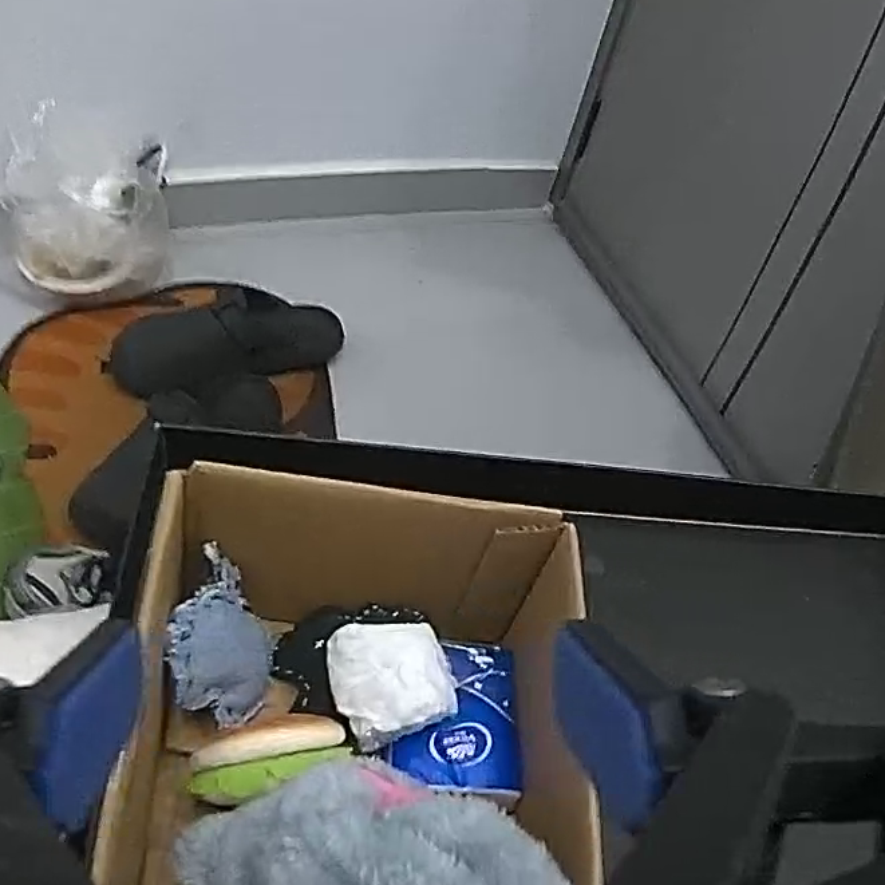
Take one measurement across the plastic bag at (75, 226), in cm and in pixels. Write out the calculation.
True size ~ 23.1 cm
Opposite edges: (55, 294), (110, 116)
Apparent size = sqrt((110 - 55)**2 + (294 - 116)**2) = 186 px
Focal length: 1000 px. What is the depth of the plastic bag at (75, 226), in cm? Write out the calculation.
Depth = focal length * true size / apparent size = 1000 * 23.1 / 186 = 124.2 cm
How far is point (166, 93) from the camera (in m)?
1.218
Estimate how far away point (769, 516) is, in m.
0.483
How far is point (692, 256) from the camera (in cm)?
126.4
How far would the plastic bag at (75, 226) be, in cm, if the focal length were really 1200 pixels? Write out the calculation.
Depth = focal length * true size / apparent size = 1200 * 23.1 / 186 = 149.0 cm
